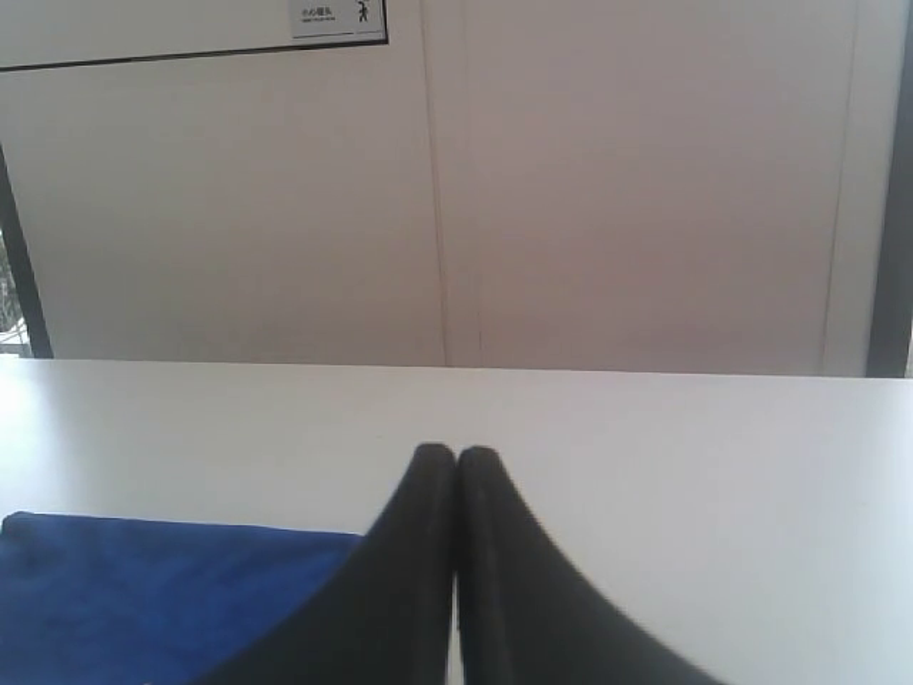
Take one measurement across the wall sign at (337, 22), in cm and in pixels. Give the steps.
True span ≈ 10.7 cm
Opposite edges: (291, 22), (385, 22)
Span in pixels = 385 - 291 = 94 px
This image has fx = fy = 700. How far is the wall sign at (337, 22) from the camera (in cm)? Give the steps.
Distance from the camera = focal length * true span / span in pixels = 700 * 10.7 / 94 = 79.7 cm
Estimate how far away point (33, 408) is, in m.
0.743
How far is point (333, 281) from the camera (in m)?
0.874
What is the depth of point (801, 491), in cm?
52.1
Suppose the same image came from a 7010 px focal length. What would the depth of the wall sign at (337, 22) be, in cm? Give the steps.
Distance from the camera = focal length * true span / span in pixels = 7010 * 10.7 / 94 = 797.9 cm
